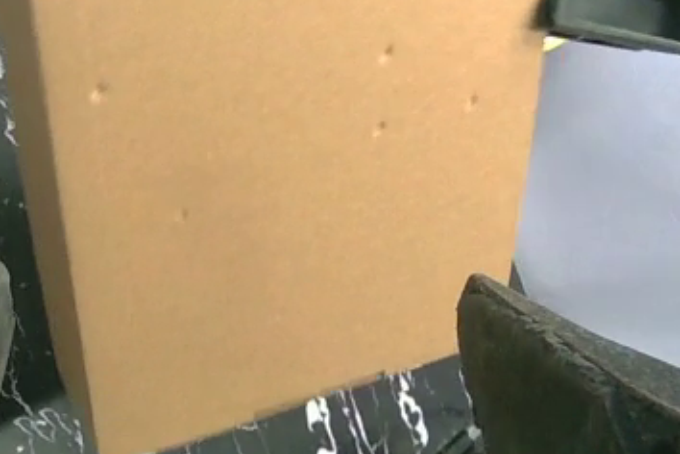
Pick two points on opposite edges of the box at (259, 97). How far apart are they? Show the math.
Actual size ≈ 18.6 cm
Edge pixels: (12, 97), (534, 97)
Size in pixels = 534 - 12 = 522 px
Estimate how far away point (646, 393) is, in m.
0.085
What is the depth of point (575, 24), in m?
0.267
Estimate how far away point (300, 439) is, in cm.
45.5
